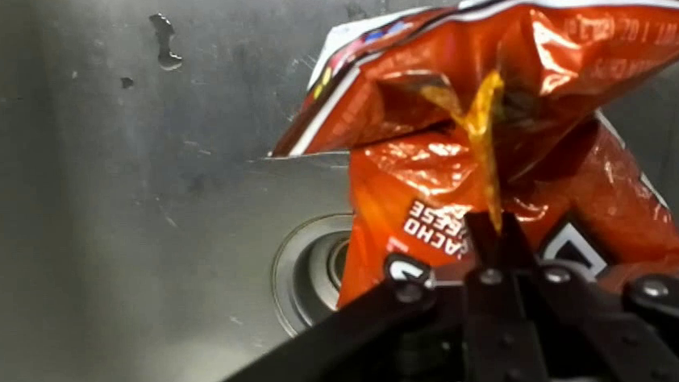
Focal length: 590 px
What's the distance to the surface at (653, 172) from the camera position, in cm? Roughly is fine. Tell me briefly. In this image, the depth of the surface at (653, 172) is roughly 32 centimetres.
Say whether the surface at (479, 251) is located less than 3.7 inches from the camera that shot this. no
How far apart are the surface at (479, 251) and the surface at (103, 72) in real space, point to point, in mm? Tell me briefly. The real-world distance between the surface at (479, 251) and the surface at (103, 72) is approximately 311 millimetres.
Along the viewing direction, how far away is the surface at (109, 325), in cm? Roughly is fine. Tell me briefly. The surface at (109, 325) sits 43 centimetres from the camera.
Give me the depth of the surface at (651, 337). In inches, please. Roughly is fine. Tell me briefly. The surface at (651, 337) sits 4 inches from the camera.
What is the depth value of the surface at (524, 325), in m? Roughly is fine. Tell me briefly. From where the picture was taken, the surface at (524, 325) is about 0.10 metres away.
